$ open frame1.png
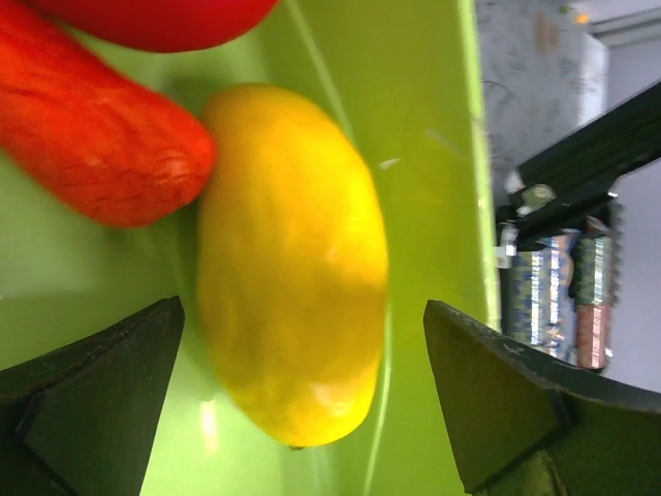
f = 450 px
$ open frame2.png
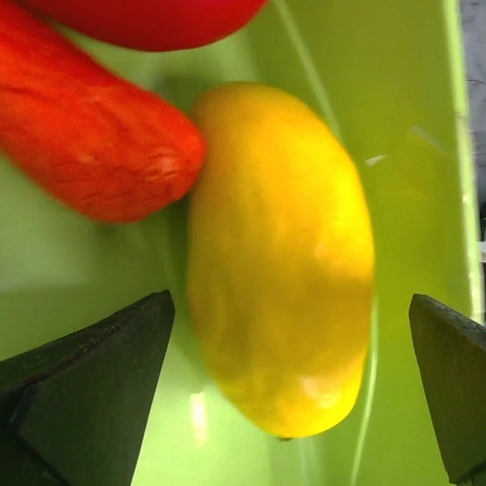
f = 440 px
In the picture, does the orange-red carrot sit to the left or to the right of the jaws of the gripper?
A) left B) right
A) left
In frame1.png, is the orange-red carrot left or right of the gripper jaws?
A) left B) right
A) left
